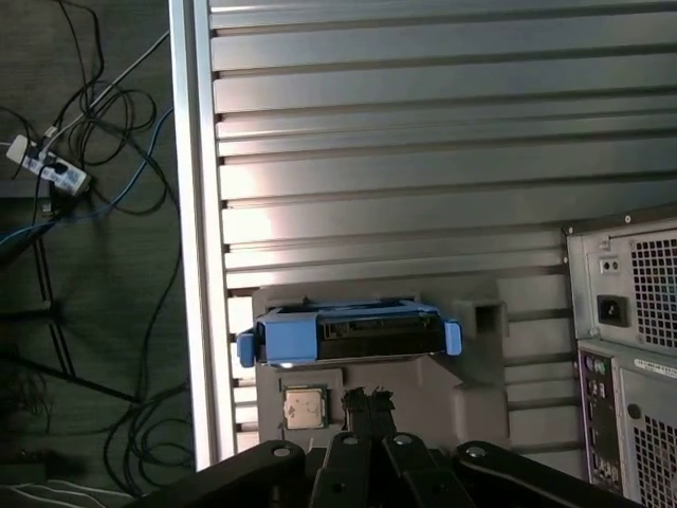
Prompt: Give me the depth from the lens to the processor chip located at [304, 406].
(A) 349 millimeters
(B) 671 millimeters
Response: A

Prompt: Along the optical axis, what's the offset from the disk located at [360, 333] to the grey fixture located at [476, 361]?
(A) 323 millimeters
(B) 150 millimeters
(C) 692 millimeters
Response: B

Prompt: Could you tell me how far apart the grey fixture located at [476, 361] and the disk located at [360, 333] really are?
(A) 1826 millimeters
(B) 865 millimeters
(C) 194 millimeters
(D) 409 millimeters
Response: C

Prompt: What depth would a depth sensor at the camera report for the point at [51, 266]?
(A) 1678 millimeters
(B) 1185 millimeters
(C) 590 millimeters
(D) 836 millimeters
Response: B

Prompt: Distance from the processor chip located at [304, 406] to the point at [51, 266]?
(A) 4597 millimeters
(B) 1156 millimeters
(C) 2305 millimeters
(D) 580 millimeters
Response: B

